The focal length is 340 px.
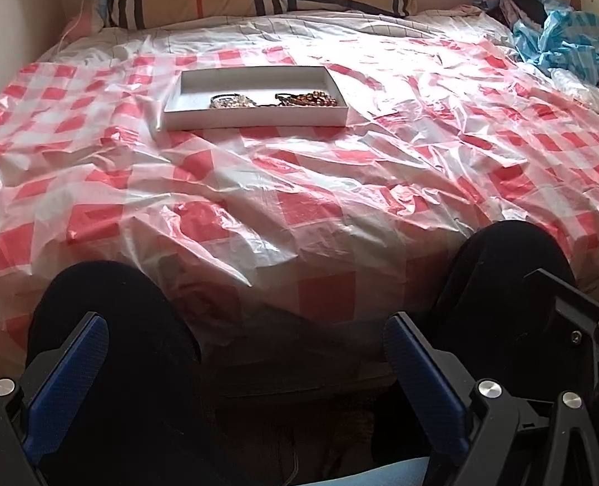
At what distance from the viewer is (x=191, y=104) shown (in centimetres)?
55.9

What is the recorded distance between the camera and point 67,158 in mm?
392

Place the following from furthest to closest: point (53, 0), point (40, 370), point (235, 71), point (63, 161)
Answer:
point (53, 0)
point (235, 71)
point (63, 161)
point (40, 370)

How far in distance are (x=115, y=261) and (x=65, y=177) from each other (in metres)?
0.170

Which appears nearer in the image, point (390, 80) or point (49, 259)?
point (49, 259)

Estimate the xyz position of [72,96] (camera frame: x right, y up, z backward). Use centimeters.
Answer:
(-50.1, 33.0, -59.6)

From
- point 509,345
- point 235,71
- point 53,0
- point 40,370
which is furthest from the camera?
point 53,0

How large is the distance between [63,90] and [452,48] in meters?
1.109

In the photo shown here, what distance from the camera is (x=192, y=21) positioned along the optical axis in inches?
37.87

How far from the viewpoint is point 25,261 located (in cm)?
27.3

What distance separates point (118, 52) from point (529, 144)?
3.502ft

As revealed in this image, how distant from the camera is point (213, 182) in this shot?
369 mm

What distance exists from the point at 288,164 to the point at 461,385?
1.261ft

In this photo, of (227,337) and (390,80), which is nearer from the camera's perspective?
(227,337)

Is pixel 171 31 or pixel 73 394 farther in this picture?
pixel 171 31

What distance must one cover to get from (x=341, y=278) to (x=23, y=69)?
0.913 m

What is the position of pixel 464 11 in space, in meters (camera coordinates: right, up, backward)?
(0.801, 1.003, -1.155)

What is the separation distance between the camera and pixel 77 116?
1.678 ft

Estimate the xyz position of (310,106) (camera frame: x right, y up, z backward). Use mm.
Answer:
(21, 209, -500)

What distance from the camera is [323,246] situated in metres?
0.320

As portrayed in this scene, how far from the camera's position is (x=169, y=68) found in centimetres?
72.6

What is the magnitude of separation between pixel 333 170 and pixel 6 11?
1.140 metres

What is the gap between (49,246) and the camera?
280mm
